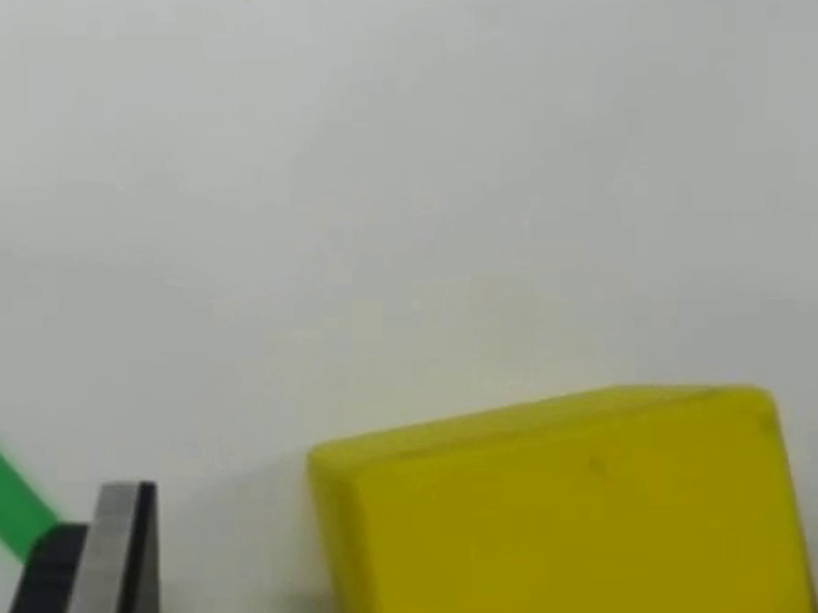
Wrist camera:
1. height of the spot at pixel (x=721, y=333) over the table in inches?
0.0
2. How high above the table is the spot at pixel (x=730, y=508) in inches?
2.0
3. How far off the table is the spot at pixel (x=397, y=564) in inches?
1.9
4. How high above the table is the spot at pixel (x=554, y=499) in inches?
2.0
